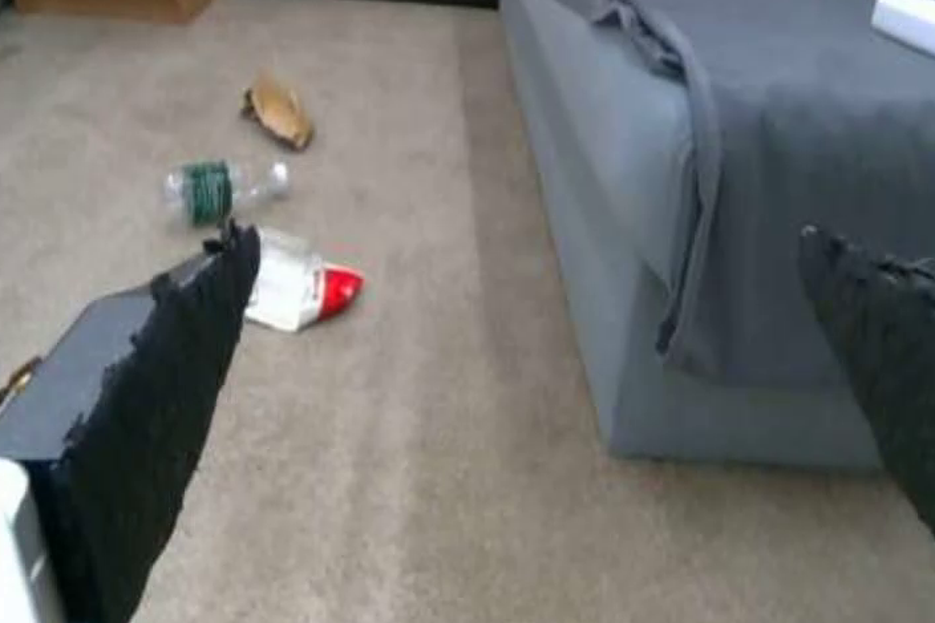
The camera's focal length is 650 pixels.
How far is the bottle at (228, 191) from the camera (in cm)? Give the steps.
Real size ≈ 17.8 cm
Edge pixels: (164, 196), (288, 187)
Apparent size = √((288 − 164)² + (196 − 187)²) = 124 px
Depth = focal length × real size / apparent size = 650 × 17.8 / 124 = 93.3 cm
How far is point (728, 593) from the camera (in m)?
0.557
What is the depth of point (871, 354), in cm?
10.4
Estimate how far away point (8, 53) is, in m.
1.360
